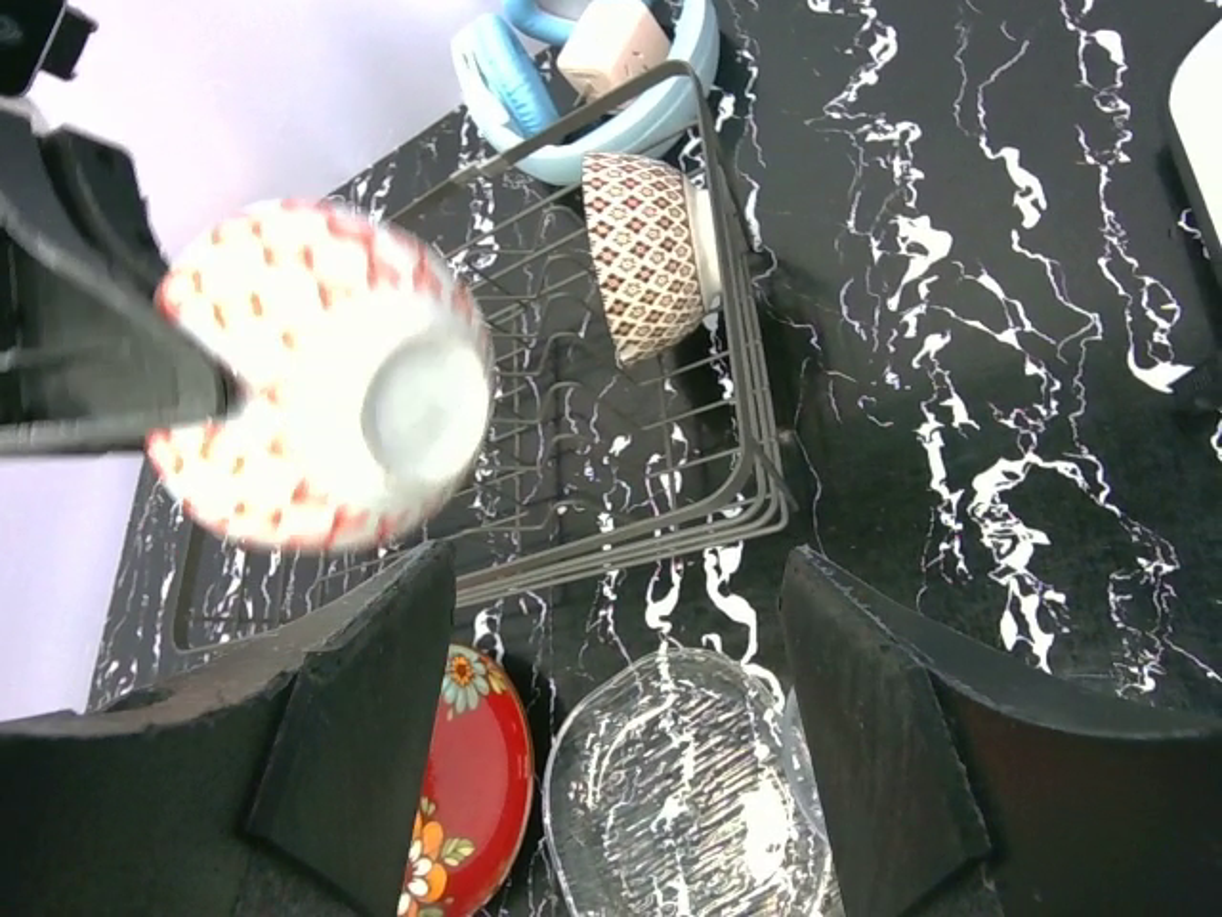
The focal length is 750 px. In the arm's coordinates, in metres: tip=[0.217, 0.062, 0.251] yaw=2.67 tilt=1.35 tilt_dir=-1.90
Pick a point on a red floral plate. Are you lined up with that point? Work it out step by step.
Red floral plate: pixel (478, 791)
Spot straight below the gripper: (919, 697)
Gap right in the picture: about -0.252 m
Gap up in the picture: about -0.032 m
Picture right, in the arm's axes = (cos(yaw), sin(yaw)) = (cos(2.67), sin(2.67)) = (-0.891, 0.454)
Picture up, in the arm's axes = (-sin(yaw), cos(yaw)) = (-0.454, -0.891)
Move = gap right * picture right + gap up * picture up = -0.252 * (-0.891, 0.454) + (-0.032) * (-0.454, -0.891) = (0.239, -0.086) m
New position = tip + move = (0.217, 0.062) + (0.239, -0.086) = (0.456, -0.024) m
Length of the move = sqrt(0.239^2 + (-0.086)^2) = 0.254 m
Lined up (within 0.02 m)? 0.254 >= 0.02, so no
